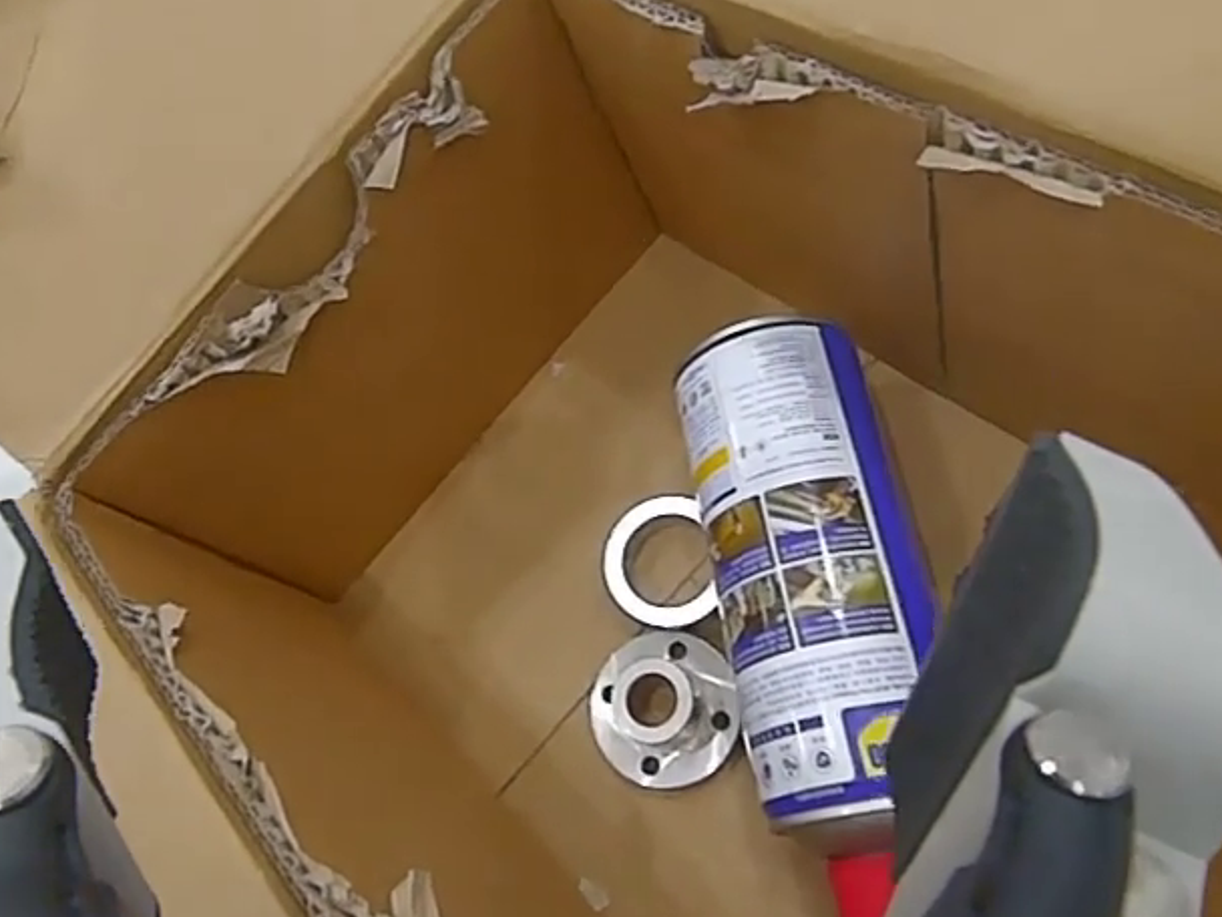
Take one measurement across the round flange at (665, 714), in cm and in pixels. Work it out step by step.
Physical span ~ 5.2 cm
Edge pixels: (642, 636), (687, 784)
Span in the image = sqrt((687 - 642)**2 + (784 - 636)**2) = 155 px
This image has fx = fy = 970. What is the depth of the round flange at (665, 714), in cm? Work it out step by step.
Depth = focal length * physical span / span in the image = 970 * 5.2 / 155 = 32.5 cm
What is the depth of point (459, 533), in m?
0.417
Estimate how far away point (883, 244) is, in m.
0.305
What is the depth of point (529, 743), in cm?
36.8
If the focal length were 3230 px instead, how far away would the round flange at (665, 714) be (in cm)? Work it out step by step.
Depth = focal length * physical span / span in the image = 3230 * 5.2 / 155 = 108.4 cm
